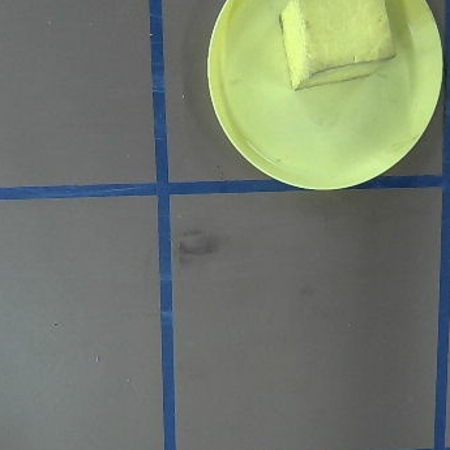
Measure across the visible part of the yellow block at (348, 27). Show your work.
True span ≈ 7.9 cm
Endpoints: (283, 40), (388, 20)
Apparent span = √((388 − 283)² + (40 − 20)²) = 107 px
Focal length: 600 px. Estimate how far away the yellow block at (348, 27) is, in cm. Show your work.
Depth = focal length × true span ÷ apparent span = 600 × 7.9 ÷ 107 = 44.3 cm
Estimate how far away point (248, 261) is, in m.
0.51
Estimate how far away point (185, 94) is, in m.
0.49
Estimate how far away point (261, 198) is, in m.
0.50
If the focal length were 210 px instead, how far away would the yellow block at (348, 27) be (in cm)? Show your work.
Depth = focal length × true span ÷ apparent span = 210 × 7.9 ÷ 107 = 15.5 cm
